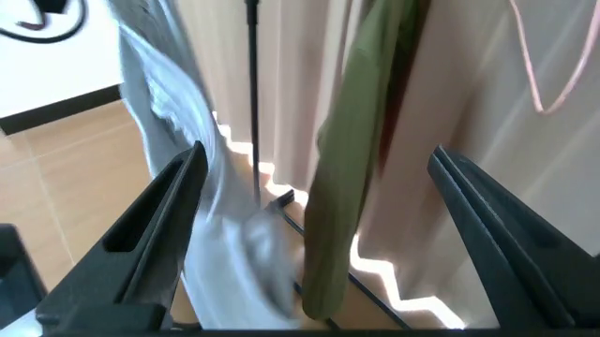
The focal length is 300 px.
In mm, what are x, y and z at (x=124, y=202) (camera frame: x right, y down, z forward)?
(-732, 144, 1263)

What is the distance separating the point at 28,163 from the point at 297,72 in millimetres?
1441

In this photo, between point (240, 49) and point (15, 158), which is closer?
point (240, 49)

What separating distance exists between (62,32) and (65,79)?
0.246 metres

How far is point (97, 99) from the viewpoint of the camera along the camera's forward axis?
1.751 m

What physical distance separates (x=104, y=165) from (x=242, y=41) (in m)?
0.941

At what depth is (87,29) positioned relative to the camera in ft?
5.129

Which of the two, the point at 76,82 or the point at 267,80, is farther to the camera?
the point at 76,82

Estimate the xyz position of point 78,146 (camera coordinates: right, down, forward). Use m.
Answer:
(-1.096, -0.107, 1.491)

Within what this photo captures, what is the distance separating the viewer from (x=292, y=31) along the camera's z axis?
739mm

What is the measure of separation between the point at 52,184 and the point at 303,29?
1.333m

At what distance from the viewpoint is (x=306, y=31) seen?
70.3 centimetres

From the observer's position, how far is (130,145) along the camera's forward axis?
1.477 meters

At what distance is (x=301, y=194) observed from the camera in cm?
115.3

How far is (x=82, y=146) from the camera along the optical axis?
149.0 centimetres

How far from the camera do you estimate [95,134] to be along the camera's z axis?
1.545 meters

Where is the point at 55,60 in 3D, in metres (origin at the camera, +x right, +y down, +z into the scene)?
(-1.256, -0.556, 1.548)

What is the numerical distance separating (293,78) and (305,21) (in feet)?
0.535

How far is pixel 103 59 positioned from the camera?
5.554ft

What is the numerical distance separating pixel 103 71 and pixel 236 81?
1.139m
